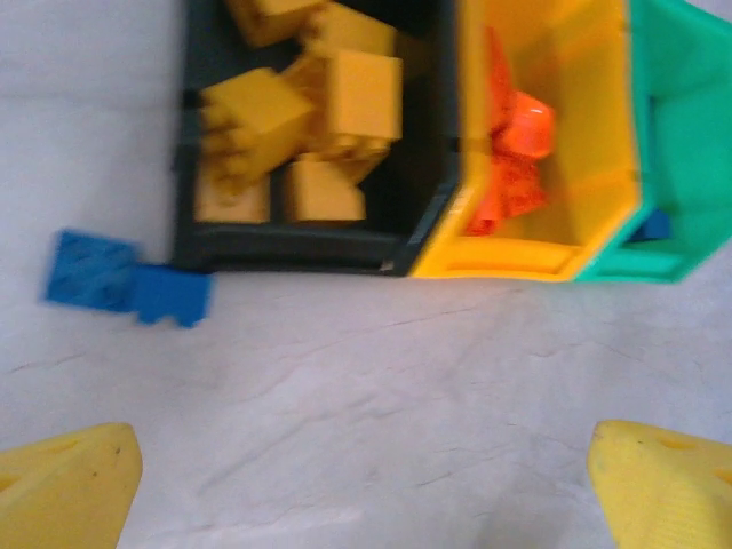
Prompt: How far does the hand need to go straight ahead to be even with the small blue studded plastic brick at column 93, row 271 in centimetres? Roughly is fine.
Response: 10 cm

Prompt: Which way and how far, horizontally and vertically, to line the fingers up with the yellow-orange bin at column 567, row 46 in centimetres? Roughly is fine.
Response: 13 cm right / 8 cm up

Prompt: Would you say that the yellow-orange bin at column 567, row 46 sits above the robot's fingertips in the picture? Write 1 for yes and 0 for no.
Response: 1

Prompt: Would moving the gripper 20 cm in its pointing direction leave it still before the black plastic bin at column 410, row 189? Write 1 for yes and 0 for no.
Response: 0

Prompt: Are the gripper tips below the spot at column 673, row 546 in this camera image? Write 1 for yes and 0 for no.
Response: 0

